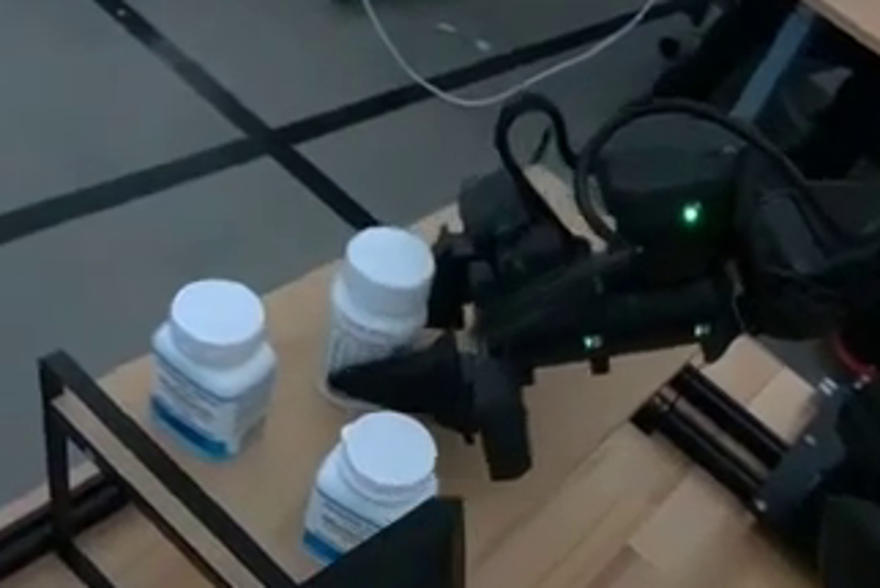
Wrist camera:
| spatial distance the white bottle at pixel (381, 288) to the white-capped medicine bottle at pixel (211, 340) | 82 millimeters. |
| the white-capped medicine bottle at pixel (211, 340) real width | 53 millimeters. |
